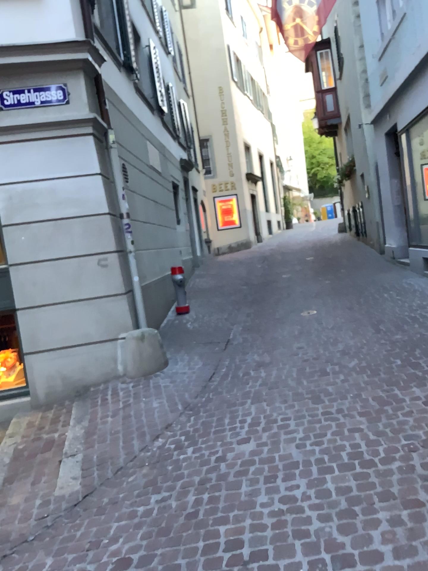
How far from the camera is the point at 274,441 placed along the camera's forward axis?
3.09 m

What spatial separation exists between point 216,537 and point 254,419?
129 centimetres

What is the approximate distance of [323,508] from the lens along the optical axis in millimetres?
2289

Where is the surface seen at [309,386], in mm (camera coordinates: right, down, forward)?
(780, 858, 3867)

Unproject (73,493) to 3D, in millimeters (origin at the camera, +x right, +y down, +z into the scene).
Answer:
(-904, 1385, 3115)

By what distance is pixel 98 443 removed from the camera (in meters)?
3.70

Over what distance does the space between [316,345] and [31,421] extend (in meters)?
2.87

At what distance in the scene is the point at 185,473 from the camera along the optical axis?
298 cm

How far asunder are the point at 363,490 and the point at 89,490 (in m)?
1.73

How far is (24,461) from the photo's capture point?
3.77m

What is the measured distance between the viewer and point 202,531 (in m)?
2.34

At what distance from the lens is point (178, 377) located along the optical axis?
4.80 meters

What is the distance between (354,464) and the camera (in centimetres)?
262

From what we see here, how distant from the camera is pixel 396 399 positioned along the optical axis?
328 centimetres

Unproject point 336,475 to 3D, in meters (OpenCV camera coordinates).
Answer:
(0.66, 1.04, 2.55)
